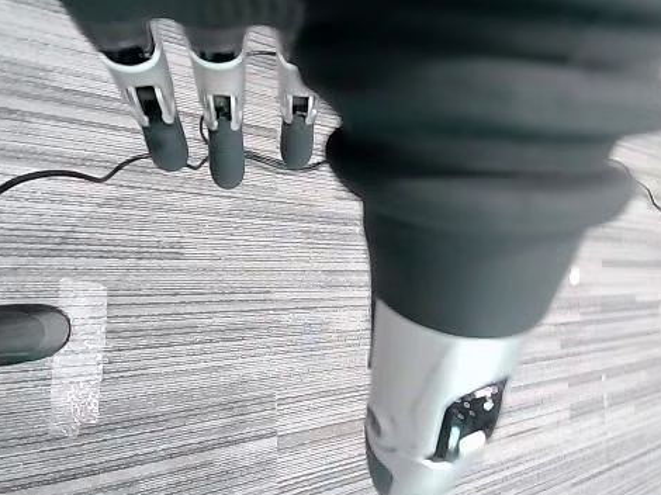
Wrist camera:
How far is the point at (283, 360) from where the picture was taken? 677 mm
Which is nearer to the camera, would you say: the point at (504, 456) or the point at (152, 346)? The point at (152, 346)
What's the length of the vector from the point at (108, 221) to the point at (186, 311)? 164 mm
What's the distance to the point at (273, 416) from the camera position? 659 mm
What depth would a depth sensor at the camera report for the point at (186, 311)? 600 mm
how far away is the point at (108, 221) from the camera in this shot 555 mm
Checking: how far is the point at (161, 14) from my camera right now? 79 mm
